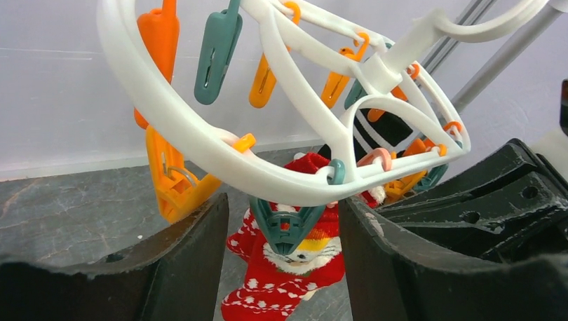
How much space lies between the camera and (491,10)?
615 millimetres

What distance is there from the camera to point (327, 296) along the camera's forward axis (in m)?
0.573

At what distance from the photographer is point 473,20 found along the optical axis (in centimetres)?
63.9

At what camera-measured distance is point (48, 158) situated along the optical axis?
1.764 feet

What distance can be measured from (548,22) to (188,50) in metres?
0.453

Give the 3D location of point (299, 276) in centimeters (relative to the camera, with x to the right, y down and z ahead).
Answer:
(1.4, 9.9, 25.9)

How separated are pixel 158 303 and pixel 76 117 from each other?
0.546m

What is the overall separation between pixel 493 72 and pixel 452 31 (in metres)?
0.238

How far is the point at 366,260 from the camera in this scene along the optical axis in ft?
0.314

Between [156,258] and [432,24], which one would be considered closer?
[156,258]

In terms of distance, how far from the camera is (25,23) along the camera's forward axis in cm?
37.2

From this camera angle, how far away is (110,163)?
1.922 feet

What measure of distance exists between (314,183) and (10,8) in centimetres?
45.0

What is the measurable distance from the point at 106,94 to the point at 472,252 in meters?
0.531

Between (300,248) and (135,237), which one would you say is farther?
(135,237)

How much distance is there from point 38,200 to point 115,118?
18.4 cm

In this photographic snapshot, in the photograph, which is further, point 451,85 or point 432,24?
point 451,85

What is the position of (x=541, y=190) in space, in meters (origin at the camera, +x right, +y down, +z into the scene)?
(0.141, 0.017, 0.163)

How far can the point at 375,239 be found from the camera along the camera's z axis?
0.087 meters

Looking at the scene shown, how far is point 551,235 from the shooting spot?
0.173m

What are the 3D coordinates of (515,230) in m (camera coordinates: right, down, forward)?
(0.136, 0.042, 0.176)

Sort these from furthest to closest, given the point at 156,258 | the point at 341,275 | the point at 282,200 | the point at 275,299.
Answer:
1. the point at 275,299
2. the point at 341,275
3. the point at 282,200
4. the point at 156,258

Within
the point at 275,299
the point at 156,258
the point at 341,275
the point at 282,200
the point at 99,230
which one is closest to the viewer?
the point at 156,258
